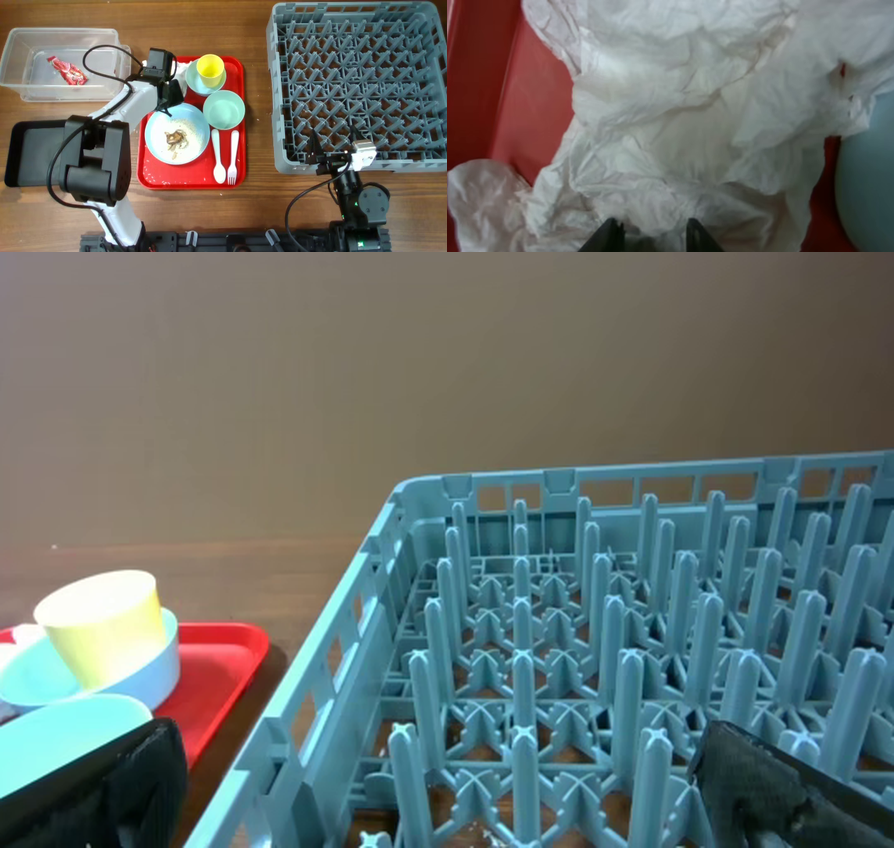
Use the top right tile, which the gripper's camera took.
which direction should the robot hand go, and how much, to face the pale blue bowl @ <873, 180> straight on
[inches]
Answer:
Right 2.9 inches, up 0.9 inches
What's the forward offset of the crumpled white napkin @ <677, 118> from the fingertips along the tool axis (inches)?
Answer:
Approx. 0.8 inches
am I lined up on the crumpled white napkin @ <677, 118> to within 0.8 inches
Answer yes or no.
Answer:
No
